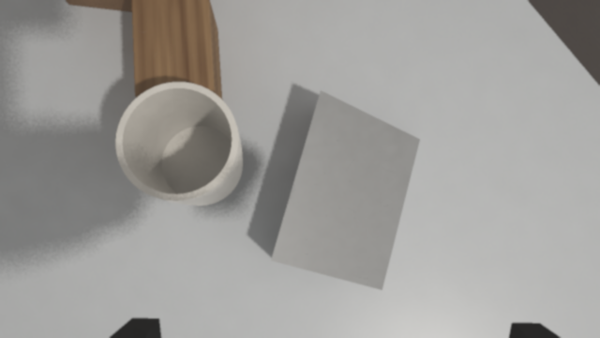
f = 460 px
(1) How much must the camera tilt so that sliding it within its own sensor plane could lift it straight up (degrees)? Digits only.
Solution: 81
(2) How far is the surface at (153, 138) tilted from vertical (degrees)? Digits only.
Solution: 3
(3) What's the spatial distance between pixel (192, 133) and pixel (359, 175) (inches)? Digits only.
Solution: 4.5
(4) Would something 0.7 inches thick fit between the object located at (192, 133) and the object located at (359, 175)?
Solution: Yes
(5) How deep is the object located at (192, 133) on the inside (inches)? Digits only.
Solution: 2.8
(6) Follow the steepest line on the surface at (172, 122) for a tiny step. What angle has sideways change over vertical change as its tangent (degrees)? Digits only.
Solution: 3
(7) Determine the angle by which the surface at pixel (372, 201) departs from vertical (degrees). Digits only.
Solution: 63
